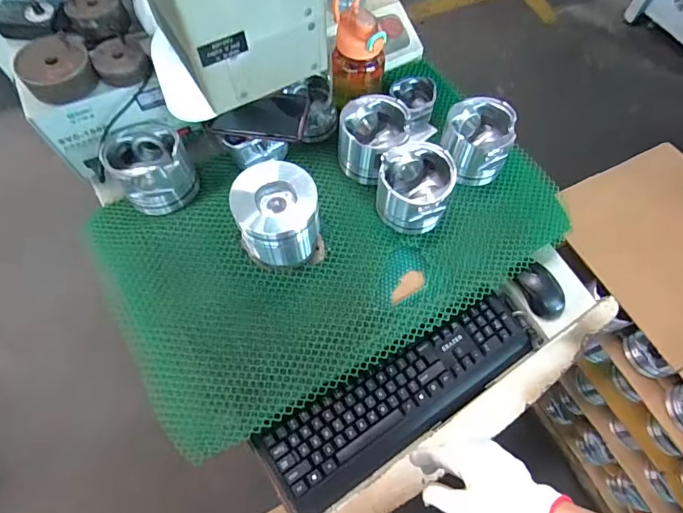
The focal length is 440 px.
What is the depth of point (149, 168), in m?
0.637
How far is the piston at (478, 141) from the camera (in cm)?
73.0
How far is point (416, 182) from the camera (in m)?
0.634
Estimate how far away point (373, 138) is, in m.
0.669
